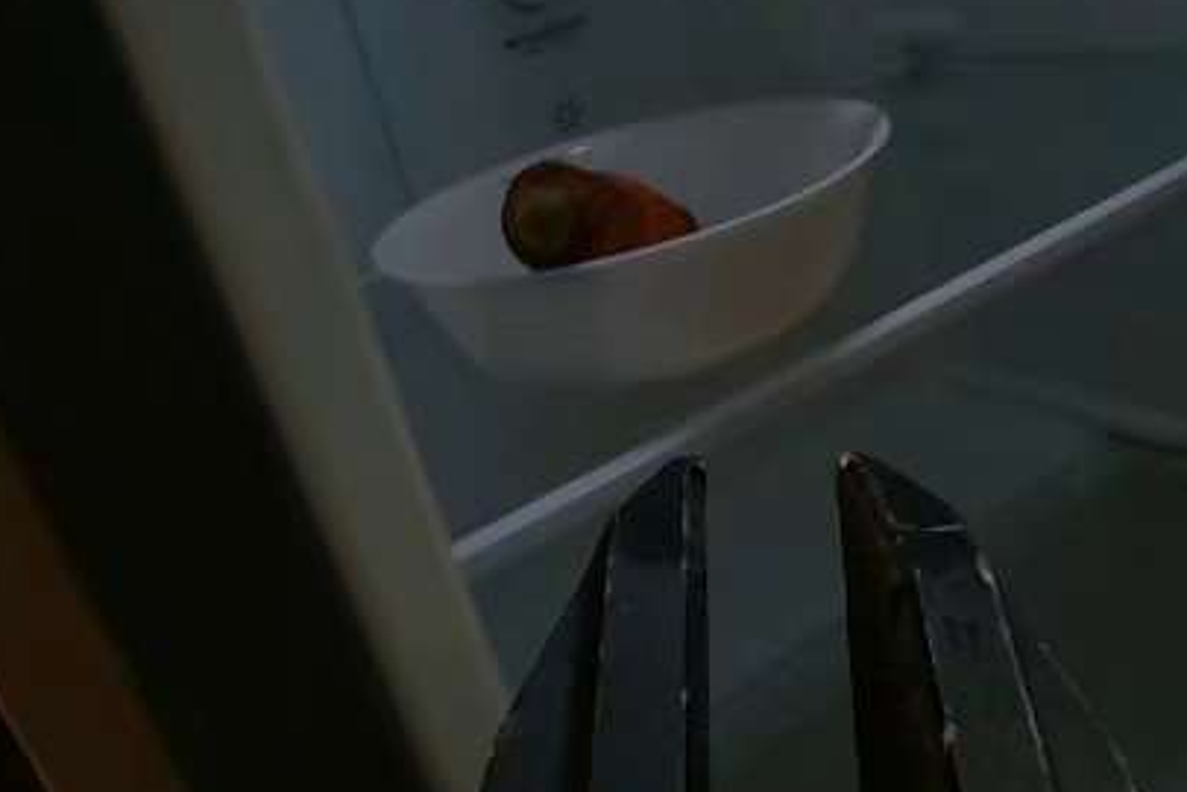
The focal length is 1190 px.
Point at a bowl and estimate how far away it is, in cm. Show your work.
Pixel: (669, 327)
Opposite edges: (429, 310), (865, 194)
Apparent size = √((865 - 429)² + (310 - 194)²) = 451 px
Physical size ≈ 12.7 cm
Distance = focal length · physical size / apparent size = 1190 · 12.7 / 451 = 33.5 cm
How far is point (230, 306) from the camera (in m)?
0.141
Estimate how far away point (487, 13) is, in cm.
56.1
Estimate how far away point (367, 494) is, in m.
0.159
